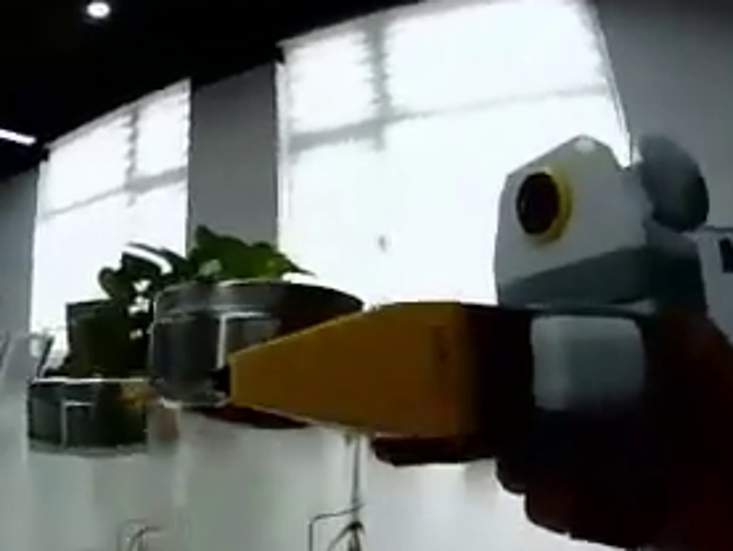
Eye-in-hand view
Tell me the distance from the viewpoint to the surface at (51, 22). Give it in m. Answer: 2.78 metres
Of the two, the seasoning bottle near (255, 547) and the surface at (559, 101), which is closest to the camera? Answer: the seasoning bottle near (255, 547)
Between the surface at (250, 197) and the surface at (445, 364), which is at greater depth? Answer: the surface at (250, 197)
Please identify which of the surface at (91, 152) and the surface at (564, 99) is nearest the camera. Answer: the surface at (564, 99)
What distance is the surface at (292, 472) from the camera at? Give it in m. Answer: 0.11 metres
